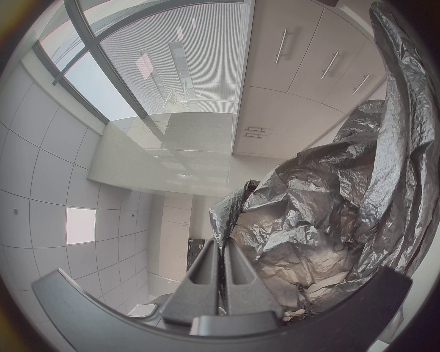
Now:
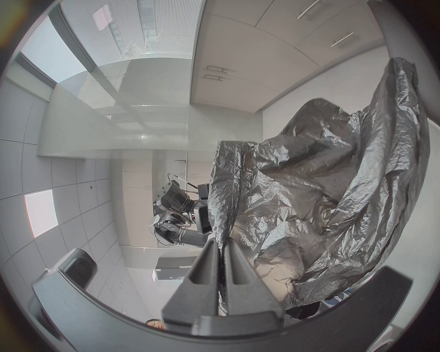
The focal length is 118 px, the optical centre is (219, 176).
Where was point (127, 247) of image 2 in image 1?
[154, 276]
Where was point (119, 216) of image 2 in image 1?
[154, 246]
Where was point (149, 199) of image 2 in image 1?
[185, 235]
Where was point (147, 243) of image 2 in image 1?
[174, 276]
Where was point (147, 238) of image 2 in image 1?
[176, 271]
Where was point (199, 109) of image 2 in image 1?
[240, 160]
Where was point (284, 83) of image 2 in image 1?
[315, 133]
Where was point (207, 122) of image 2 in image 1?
[247, 172]
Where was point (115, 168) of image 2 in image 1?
[157, 201]
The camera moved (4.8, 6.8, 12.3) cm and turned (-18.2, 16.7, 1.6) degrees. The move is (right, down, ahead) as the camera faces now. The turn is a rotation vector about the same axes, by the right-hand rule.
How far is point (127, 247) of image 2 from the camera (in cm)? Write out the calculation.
In image 1: (154, 276)
Lens distortion: too large to triangulate
Depth ≈ 224.1 cm
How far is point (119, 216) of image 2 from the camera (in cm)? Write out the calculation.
In image 1: (154, 246)
Lens distortion: too large to triangulate
Depth ≈ 221.7 cm
